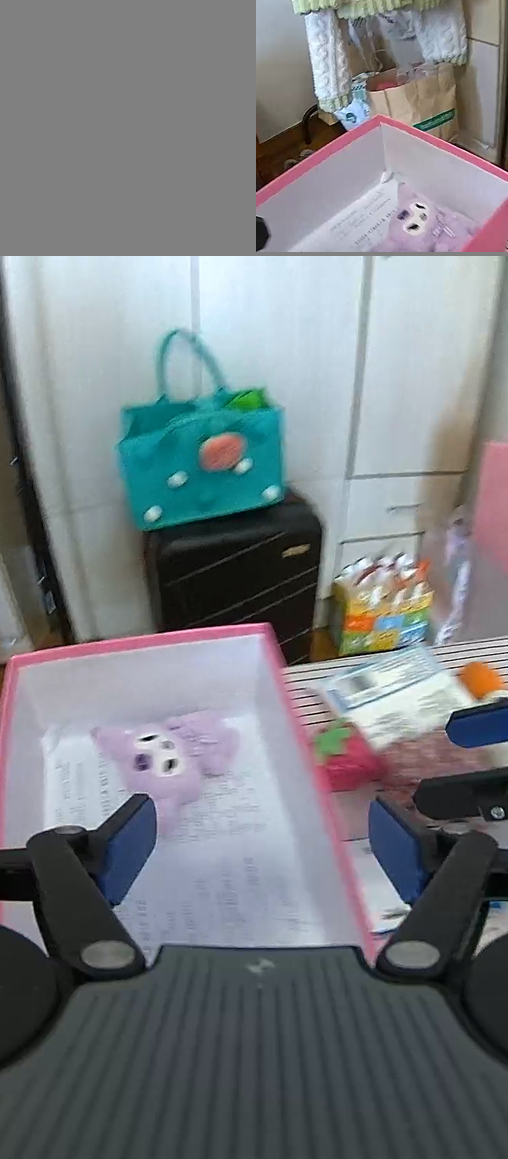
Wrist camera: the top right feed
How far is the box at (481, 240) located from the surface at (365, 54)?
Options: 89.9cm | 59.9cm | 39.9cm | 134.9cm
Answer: 134.9cm
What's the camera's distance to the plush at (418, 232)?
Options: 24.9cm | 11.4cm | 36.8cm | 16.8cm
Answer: 36.8cm
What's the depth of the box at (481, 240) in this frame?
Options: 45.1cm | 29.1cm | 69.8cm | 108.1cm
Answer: 29.1cm
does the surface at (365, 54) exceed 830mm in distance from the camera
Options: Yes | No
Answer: Yes
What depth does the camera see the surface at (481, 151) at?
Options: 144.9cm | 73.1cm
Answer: 144.9cm
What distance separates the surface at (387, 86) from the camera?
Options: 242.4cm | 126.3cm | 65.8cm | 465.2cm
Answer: 126.3cm
